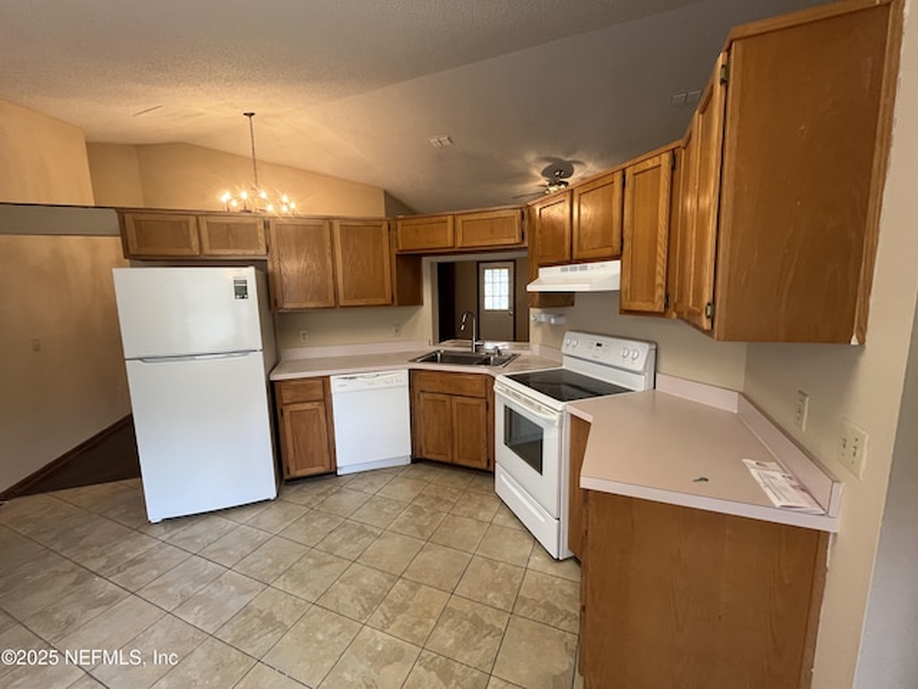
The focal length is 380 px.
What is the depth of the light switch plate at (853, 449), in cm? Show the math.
Opposite edges: (844, 421), (860, 478)
Actual size: about 15.0 cm
Size in the image = sqrt((860 - 844)^2 + (478 - 421)^2) = 59 px
Depth = focal length * actual size / size in the image = 380 * 15.0 / 59 = 96.6 cm
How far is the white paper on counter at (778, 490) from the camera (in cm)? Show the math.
Opposite edges: (743, 459), (824, 512)
Actual size: about 29.0 cm
Size in the image = sqrt((824 - 743)^2 + (512 - 459)^2) = 97 px
Depth = focal length * actual size / size in the image = 380 * 29.0 / 97 = 113.6 cm
